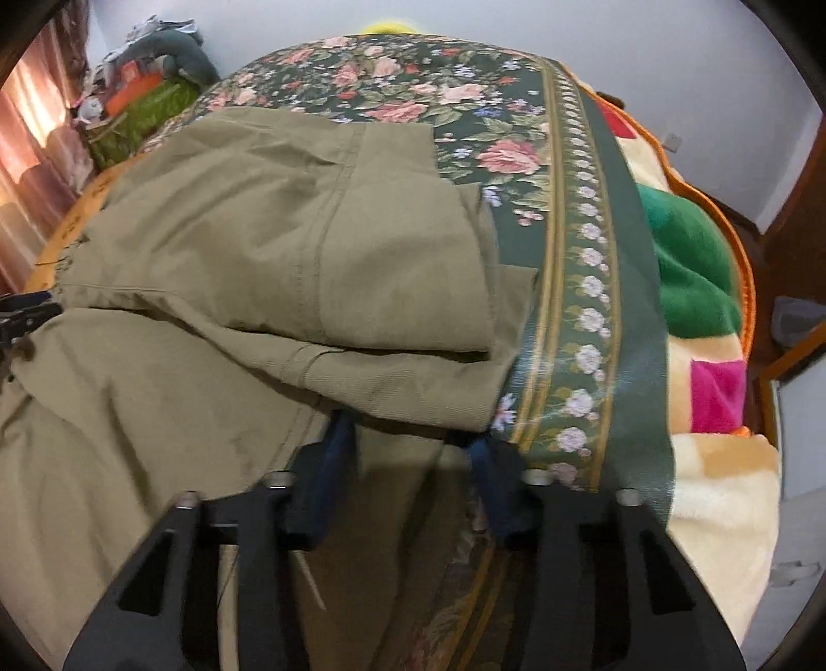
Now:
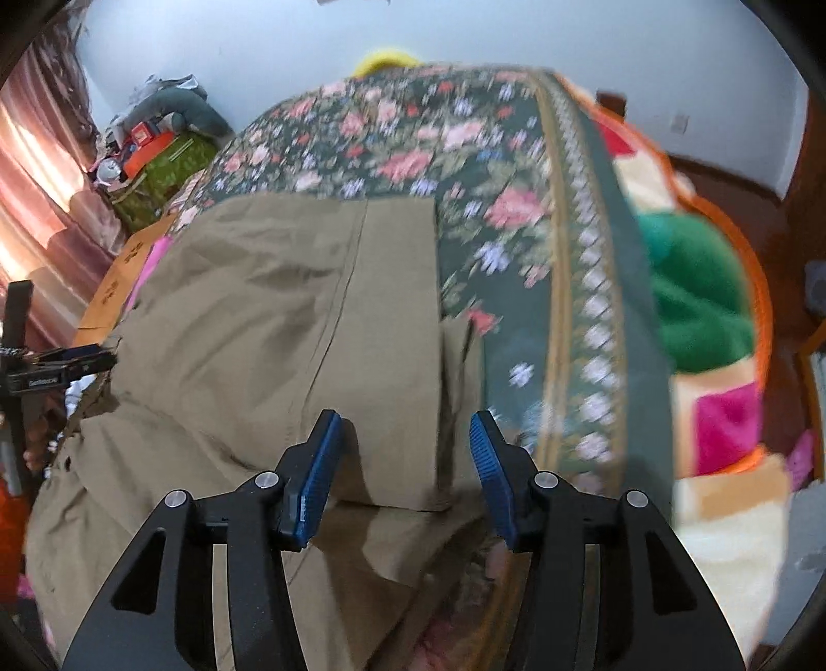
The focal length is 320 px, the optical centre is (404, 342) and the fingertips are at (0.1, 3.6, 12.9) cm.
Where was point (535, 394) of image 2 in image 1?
[526, 340]
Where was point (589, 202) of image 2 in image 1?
[587, 163]
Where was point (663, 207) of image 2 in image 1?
[658, 187]
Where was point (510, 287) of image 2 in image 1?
[504, 221]
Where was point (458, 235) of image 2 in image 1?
[449, 171]
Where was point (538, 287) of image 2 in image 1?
[533, 227]
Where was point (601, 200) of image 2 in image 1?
[599, 164]
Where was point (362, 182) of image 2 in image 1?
[351, 121]
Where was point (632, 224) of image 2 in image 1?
[630, 190]
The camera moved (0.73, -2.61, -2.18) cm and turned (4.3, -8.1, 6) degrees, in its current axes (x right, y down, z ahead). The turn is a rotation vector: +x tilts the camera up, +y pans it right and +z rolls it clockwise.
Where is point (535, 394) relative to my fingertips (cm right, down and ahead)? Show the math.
In image 1: (526, 340)
Lens distortion: small
Corrected for the turn = (526, 340) rotated by (-4.3, 8.1, -6) degrees = (582, 349)
Disparity in x = 582 - 535 = 47 px
Pixels from centre = 582 - 404 = 178 px
Depth = (focal length * move right - pixels from centre * move ahead) / disparity = (320 * 0.73 - 178 * (-2.18)) / 47 = (233.6 - (-388.04)) / 47 = 621.64 / 47 = 13.2 cm
Right of the camera ≈ 5.8 cm
Down from the camera ≈ 2.3 cm
Offset = (right, down, depth) - fingertips = (5.8, 2.3, 13.2) - (0.1, 3.6, 12.9) = (5.7, -1.3, 0.3) cm
If I closed now, would that point be between the fingertips? no
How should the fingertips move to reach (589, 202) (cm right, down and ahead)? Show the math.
In image 1: (587, 163)
Lens distortion: too large to triangulate
Estimated depth ≈ 18.7 cm
Right of the camera ≈ 13.4 cm
Down from the camera ≈ -10.2 cm
Offset = (right, down, depth) - fingertips = (13.4, -10.2, 18.7) - (0.1, 3.6, 12.9) = (13.3, -13.8, 5.8) cm
If I closed now, would that point be between the fingertips? no
